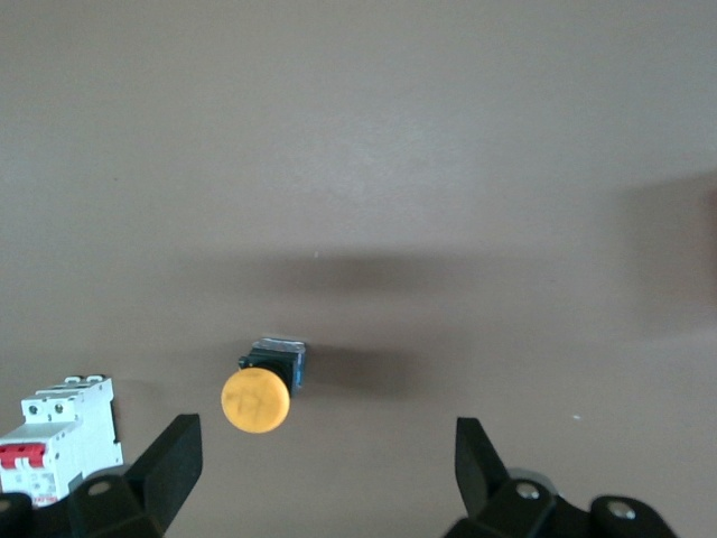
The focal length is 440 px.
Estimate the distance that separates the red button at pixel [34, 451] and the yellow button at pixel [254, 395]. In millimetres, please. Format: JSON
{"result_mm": 148}
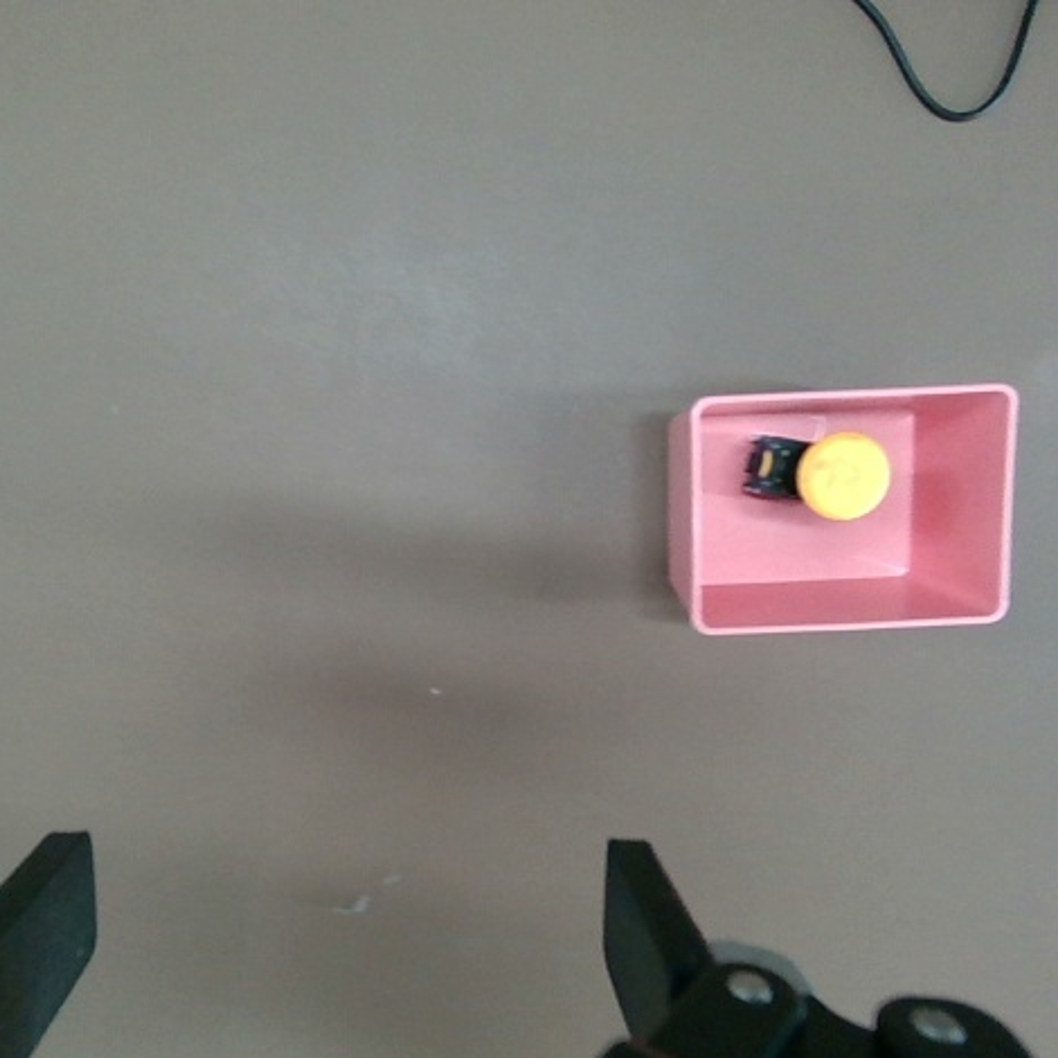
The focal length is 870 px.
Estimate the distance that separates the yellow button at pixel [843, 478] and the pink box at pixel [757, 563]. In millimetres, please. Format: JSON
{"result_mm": 96}
